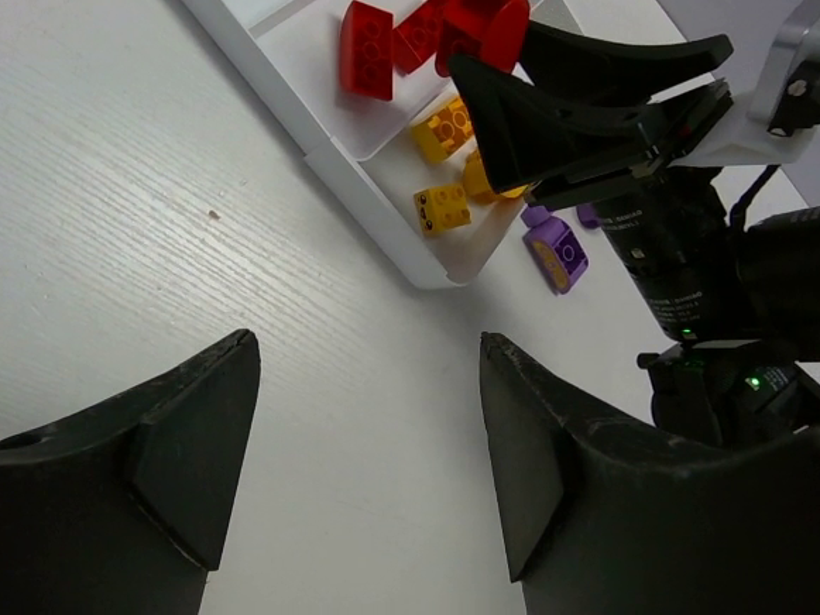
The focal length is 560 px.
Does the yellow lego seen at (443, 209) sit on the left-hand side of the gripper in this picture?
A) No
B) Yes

A)

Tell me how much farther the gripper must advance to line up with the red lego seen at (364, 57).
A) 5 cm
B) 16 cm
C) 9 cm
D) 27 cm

D)

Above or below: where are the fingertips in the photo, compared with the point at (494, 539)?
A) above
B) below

A)

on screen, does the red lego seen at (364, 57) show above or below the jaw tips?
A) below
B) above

B)

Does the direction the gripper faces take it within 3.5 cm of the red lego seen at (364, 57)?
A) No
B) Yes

A)

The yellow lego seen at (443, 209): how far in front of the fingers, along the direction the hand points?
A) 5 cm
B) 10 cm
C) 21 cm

C)

